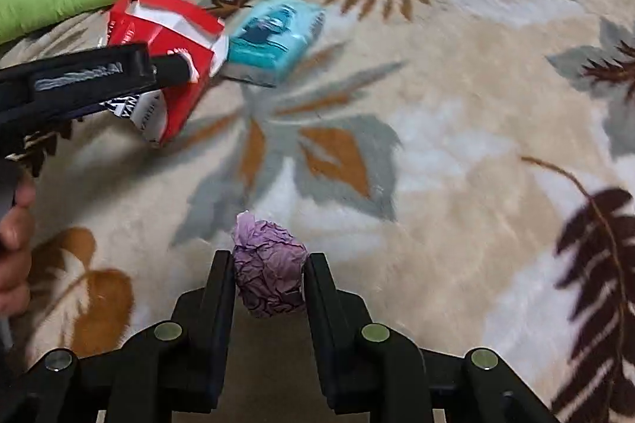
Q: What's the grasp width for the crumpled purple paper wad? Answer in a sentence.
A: The width of the crumpled purple paper wad is 22 millimetres.
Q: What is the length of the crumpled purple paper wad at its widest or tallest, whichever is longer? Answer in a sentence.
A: Physically, the crumpled purple paper wad is about 31 millimetres in length.
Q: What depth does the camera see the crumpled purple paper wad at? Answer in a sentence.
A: The camera depth at the crumpled purple paper wad is 108 millimetres.
